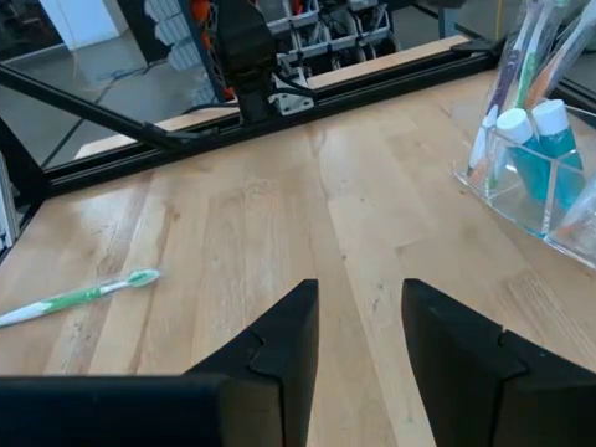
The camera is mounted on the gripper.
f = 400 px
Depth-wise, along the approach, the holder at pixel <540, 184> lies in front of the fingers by 0.212 m.
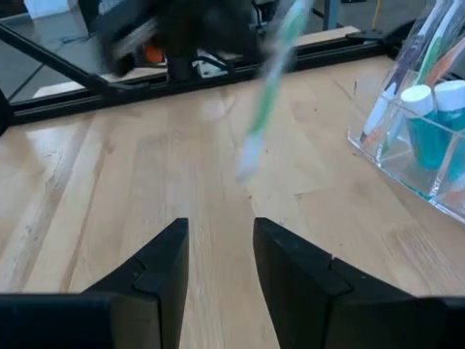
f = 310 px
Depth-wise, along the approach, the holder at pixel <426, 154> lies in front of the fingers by 0.184 m.
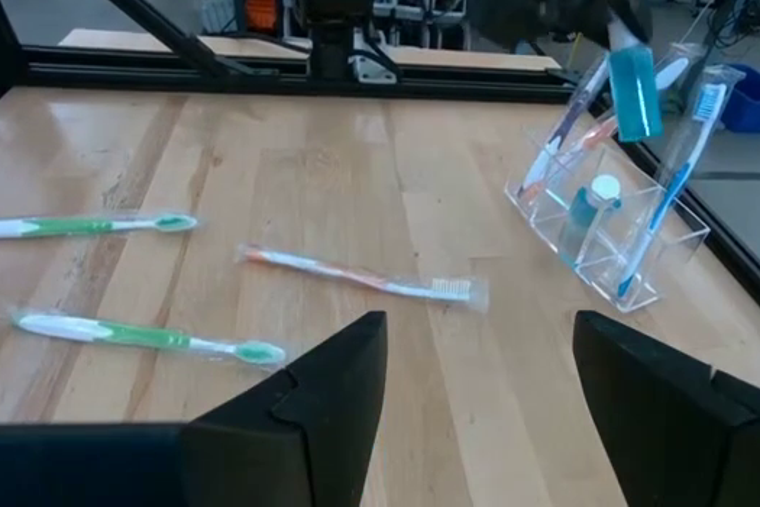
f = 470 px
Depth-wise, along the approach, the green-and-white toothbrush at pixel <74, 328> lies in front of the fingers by 0.174 m.
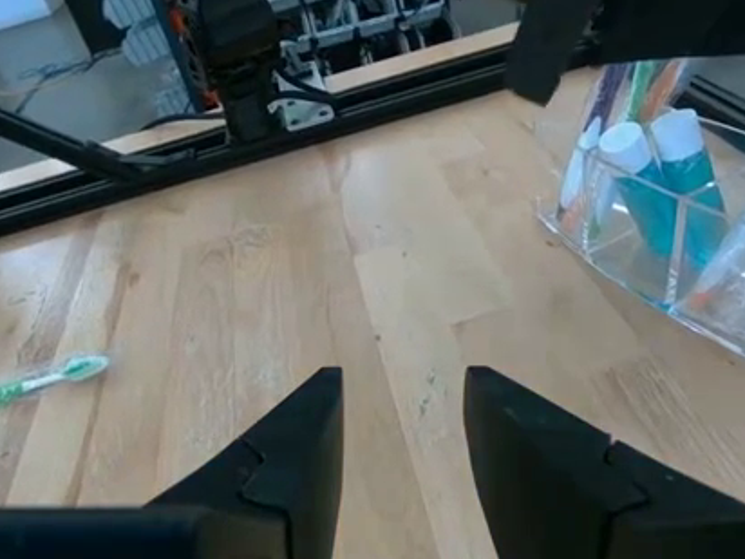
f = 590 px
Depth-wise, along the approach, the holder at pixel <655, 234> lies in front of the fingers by 0.219 m.
